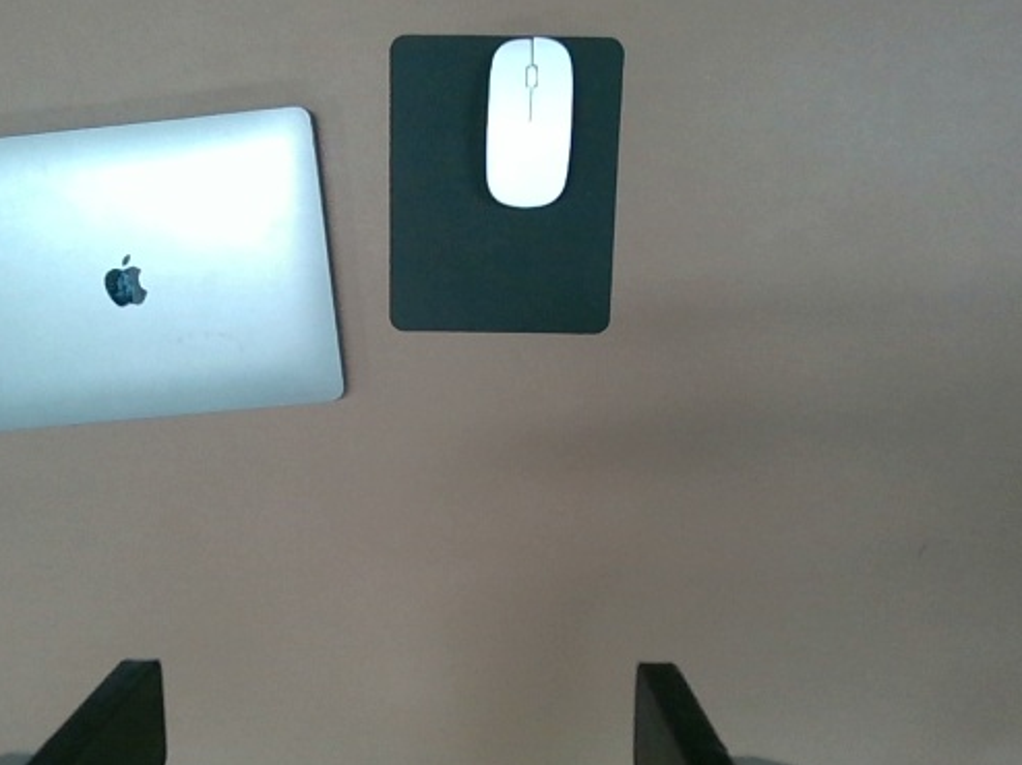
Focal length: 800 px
1. Set the gripper width for the mouse: how wide is it, in inches? Reply in plain English.
To grasp the mouse, the gripper must open about 2.3 in.
2. Along whichever side is longest, how long is the mouse, in inches? Reply in plain English.
Based on the photo, the length of the mouse is estimated at 4.5 in.
3. Looking at this photo, what's the depth of the silver laptop, in inches? Reply in plain English.
The silver laptop sits 23.2 in from the camera.
